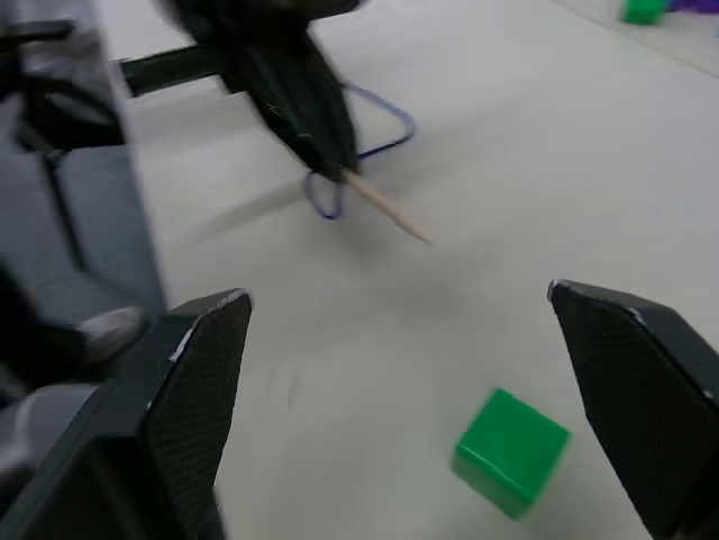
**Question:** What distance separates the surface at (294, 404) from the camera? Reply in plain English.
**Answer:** In this image, the depth of the surface at (294, 404) is roughly 18.7 cm.

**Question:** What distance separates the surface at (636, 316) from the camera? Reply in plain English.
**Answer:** In this image, the depth of the surface at (636, 316) is roughly 7.2 cm.

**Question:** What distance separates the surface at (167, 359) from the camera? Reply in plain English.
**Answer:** In this image, the depth of the surface at (167, 359) is roughly 6.4 cm.

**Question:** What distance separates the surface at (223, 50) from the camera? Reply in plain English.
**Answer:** In this image, the depth of the surface at (223, 50) is roughly 18.2 cm.

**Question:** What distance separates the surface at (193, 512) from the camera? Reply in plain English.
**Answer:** In this image, the depth of the surface at (193, 512) is roughly 6.5 cm.

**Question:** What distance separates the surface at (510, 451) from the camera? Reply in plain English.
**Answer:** In this image, the depth of the surface at (510, 451) is roughly 14.9 cm.

